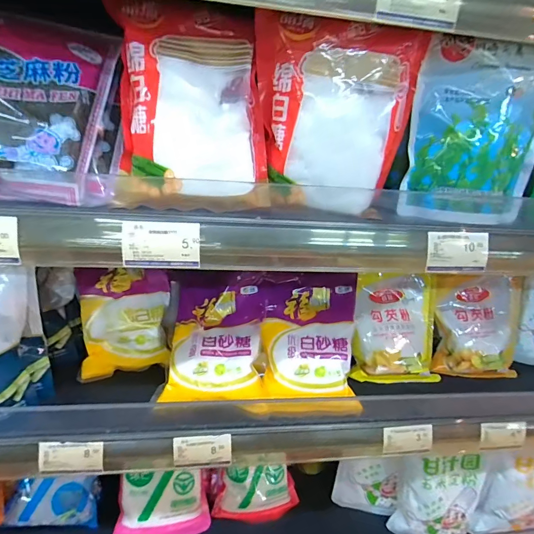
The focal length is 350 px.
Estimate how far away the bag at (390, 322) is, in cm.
52.2
